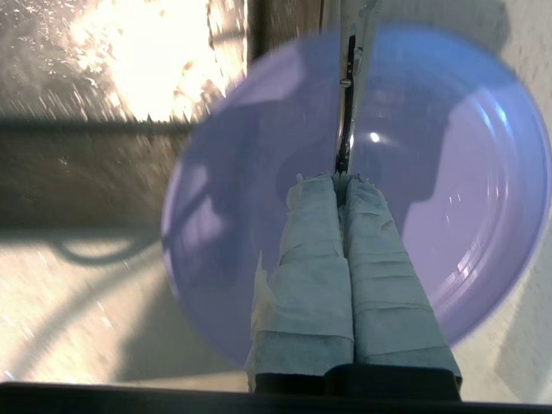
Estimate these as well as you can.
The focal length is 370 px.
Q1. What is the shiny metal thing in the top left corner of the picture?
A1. It looks like part of a stainless steel sink.

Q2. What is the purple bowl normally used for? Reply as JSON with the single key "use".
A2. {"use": "holding or mixing food"}

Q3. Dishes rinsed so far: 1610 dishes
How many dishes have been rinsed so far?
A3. So far, 1610 dishes have been rinsed.

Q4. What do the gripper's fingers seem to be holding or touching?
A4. A thin, shiny metal object

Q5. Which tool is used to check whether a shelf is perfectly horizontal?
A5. A spirit level

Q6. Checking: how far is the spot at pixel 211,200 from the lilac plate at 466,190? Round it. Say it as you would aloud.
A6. fourteen centimetres

